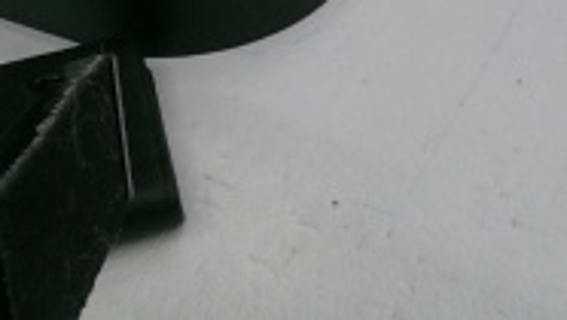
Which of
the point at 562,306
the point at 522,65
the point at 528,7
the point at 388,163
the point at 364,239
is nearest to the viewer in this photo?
the point at 562,306

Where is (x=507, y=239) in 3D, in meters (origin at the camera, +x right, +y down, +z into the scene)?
(0.067, 0.023, 0.196)

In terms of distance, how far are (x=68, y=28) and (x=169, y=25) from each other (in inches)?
2.06

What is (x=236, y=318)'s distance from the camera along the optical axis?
0.187 m

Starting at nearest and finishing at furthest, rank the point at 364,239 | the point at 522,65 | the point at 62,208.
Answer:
1. the point at 62,208
2. the point at 364,239
3. the point at 522,65

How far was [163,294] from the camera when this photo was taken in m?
0.196

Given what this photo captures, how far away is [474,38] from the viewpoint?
0.268 meters

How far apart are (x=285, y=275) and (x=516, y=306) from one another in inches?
2.56

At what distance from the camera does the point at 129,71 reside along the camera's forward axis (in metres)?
0.261

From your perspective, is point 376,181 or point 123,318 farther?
point 376,181

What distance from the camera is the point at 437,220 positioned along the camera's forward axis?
0.667ft

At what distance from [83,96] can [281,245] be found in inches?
4.70

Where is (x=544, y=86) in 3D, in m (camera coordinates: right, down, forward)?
(0.097, -0.027, 0.242)

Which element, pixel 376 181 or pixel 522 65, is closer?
pixel 376 181

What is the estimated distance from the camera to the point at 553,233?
0.641 ft

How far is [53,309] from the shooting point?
82 millimetres

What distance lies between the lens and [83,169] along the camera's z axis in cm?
9.2

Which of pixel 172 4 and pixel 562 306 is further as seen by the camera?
pixel 172 4

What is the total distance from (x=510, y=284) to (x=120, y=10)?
0.594 ft

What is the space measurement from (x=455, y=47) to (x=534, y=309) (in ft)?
0.400

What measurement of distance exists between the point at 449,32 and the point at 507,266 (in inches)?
4.70

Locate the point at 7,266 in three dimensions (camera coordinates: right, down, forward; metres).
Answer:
(-0.029, 0.011, 0.072)

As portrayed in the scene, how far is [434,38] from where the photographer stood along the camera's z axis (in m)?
0.271
